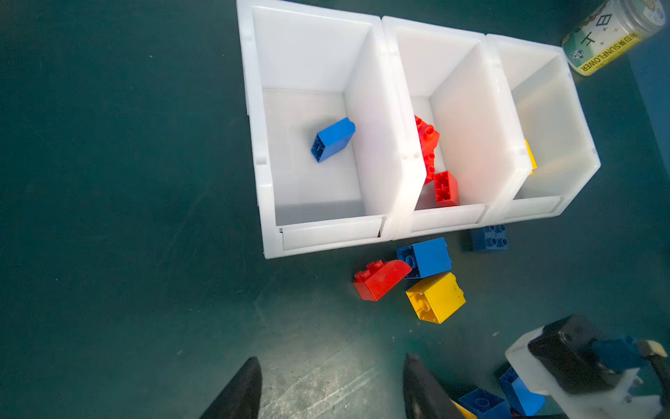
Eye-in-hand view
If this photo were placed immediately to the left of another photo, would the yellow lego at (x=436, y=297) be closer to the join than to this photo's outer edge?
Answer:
yes
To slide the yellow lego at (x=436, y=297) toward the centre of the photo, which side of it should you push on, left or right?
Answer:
right
